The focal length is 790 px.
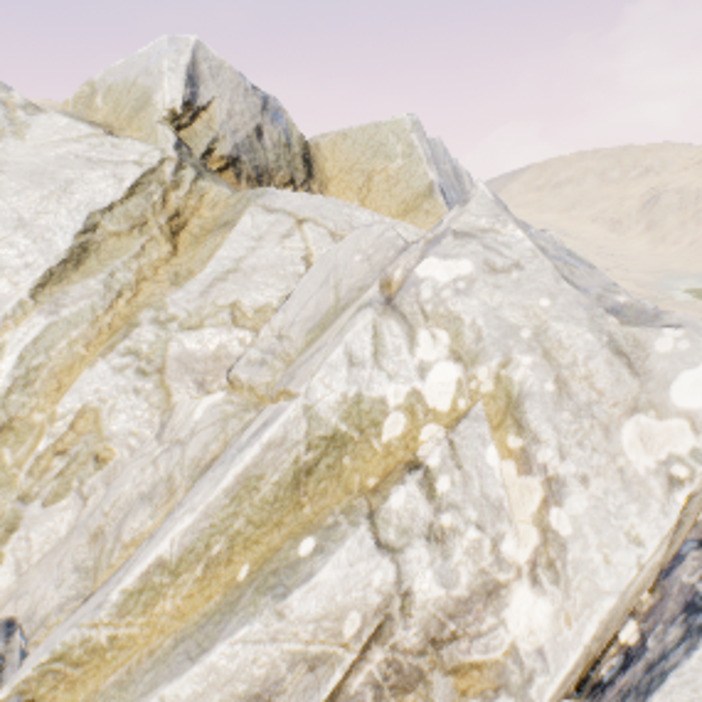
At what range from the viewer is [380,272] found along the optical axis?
1081 centimetres

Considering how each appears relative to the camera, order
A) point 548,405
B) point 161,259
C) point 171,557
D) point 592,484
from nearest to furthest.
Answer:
point 592,484
point 548,405
point 171,557
point 161,259

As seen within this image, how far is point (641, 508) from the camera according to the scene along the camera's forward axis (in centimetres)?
730

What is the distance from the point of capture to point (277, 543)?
347 inches

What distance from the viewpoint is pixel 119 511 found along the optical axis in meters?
11.5

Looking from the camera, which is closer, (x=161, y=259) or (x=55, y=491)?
(x=55, y=491)

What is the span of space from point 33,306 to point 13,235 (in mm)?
1632

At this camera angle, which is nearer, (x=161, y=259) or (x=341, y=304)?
(x=341, y=304)

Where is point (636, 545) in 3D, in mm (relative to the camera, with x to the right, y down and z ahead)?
(2405, 1546, 7108)

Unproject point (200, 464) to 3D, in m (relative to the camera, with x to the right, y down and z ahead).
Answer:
(-1.95, 1.36, 10.85)

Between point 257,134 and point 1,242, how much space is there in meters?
6.65

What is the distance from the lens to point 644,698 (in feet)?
22.3

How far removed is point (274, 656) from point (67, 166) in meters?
11.4

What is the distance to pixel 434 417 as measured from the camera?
29.2ft

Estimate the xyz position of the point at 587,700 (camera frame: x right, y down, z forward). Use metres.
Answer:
(2.07, 2.93, 7.70)

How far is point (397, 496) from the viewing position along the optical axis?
813 cm

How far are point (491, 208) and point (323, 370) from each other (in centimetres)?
347

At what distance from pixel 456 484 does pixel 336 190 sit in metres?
14.0

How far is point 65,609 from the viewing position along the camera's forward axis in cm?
1072

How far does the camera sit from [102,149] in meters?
15.9

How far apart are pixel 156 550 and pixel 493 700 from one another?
11.8ft

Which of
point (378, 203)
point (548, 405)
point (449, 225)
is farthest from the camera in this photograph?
point (378, 203)

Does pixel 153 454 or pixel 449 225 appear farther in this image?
pixel 153 454
